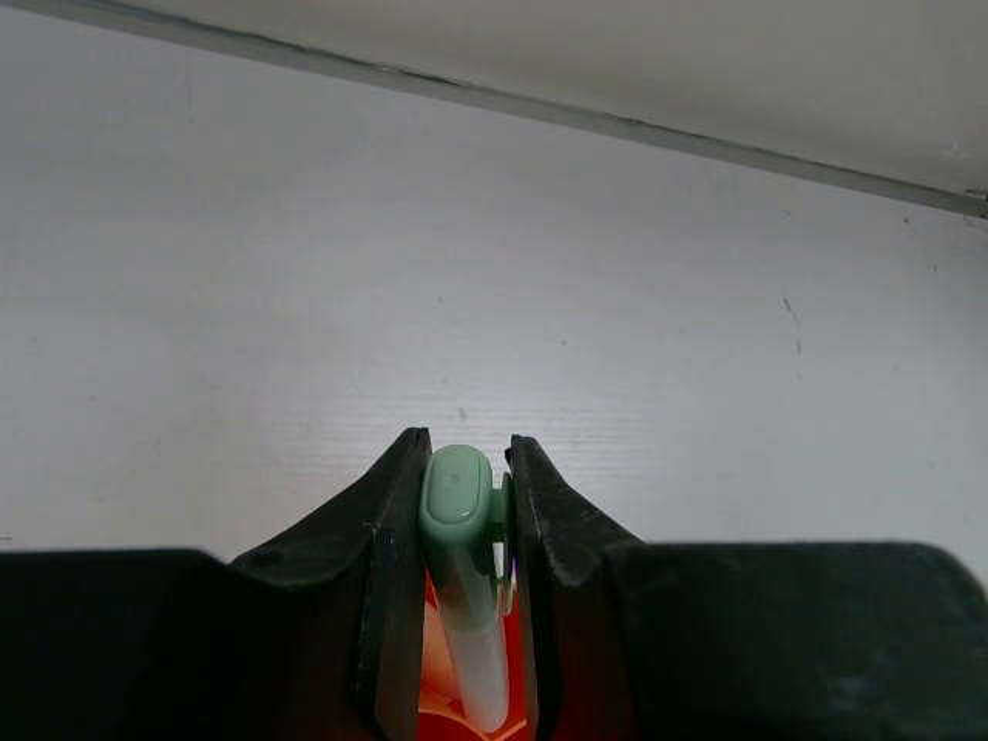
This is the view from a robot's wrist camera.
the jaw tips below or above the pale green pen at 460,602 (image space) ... above
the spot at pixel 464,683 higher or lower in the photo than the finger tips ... lower
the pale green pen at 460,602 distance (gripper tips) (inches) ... 1.5
